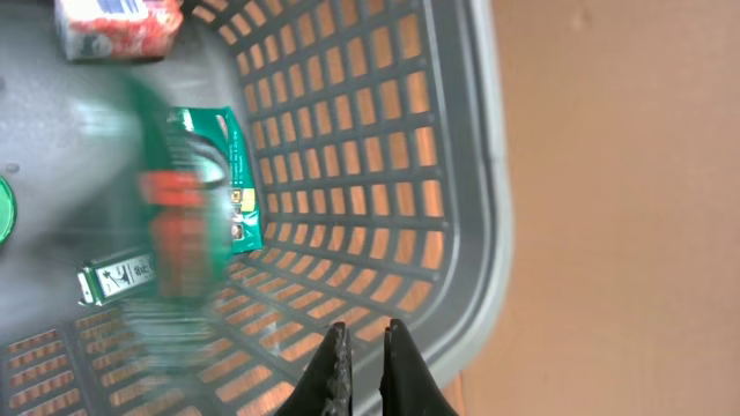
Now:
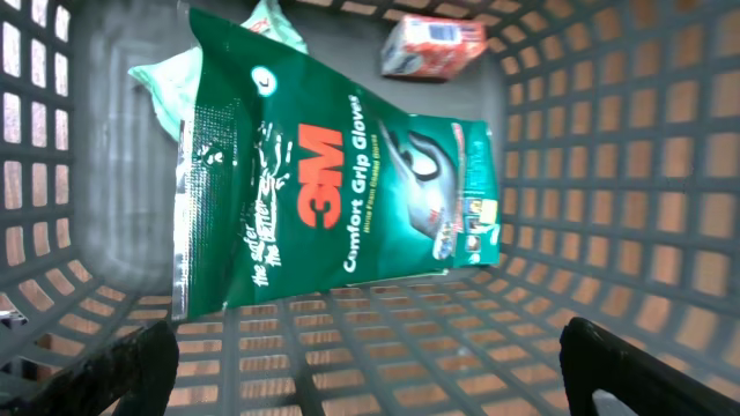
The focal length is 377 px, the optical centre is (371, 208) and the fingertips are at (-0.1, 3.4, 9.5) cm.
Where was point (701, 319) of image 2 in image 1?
[433, 242]
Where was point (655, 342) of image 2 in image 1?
[408, 272]
